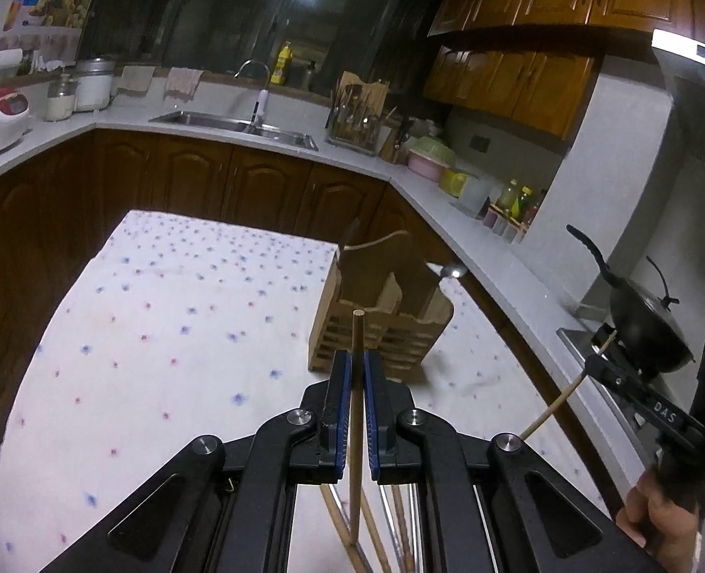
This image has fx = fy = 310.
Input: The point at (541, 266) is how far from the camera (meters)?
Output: The point at (541, 266) sits about 0.889 m away.
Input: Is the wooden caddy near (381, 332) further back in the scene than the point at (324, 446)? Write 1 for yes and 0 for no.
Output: 1
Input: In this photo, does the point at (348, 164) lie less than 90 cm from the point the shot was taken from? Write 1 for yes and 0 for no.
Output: 0
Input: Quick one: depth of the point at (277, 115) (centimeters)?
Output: That's 151.5 cm.
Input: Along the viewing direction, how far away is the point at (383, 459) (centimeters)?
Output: 6.3 cm, roughly.
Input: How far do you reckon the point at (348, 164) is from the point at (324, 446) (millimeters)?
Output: Straight line: 1335 mm.
